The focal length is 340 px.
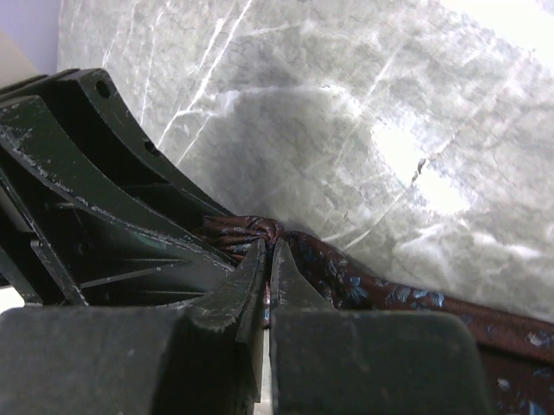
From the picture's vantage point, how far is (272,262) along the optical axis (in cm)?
11.8

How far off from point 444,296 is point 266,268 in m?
0.065

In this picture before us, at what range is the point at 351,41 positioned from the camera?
13.7 cm

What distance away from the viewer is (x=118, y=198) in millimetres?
134

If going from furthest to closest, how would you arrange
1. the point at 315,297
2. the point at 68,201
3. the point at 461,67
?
the point at 68,201 → the point at 461,67 → the point at 315,297

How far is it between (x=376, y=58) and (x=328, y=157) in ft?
0.146

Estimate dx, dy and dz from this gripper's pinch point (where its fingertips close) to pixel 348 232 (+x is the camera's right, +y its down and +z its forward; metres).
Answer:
(0.034, -0.007, 0.000)

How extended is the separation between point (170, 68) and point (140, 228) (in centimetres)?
15.8

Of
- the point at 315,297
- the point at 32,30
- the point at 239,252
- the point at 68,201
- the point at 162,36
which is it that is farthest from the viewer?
the point at 32,30

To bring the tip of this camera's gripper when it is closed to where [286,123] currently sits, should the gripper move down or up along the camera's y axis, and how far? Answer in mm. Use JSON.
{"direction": "up", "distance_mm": 59}

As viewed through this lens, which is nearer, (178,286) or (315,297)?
(315,297)

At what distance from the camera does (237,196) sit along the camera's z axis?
8.11 inches

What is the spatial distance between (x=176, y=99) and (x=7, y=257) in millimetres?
153

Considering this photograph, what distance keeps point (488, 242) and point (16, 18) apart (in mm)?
629

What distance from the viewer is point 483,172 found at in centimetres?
10.8

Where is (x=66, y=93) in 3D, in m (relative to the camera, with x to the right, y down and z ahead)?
(-0.090, -0.046, 0.139)

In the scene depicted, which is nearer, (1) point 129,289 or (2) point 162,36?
(1) point 129,289

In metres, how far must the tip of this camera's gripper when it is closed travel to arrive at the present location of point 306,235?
0.023

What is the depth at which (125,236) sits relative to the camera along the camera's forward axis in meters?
0.144

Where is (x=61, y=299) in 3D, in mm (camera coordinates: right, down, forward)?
(-101, 43, 153)

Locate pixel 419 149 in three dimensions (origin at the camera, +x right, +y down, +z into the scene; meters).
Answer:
(0.049, -0.020, 0.122)

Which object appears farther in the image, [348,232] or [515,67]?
[348,232]

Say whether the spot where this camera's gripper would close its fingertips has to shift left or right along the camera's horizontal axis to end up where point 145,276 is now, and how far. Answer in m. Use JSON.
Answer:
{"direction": "left", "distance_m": 0.059}

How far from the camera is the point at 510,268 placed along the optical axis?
10.6cm

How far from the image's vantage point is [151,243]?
0.473 ft

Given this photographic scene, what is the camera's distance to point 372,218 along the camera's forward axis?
5.52 inches

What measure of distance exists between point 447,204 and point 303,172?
0.225 ft
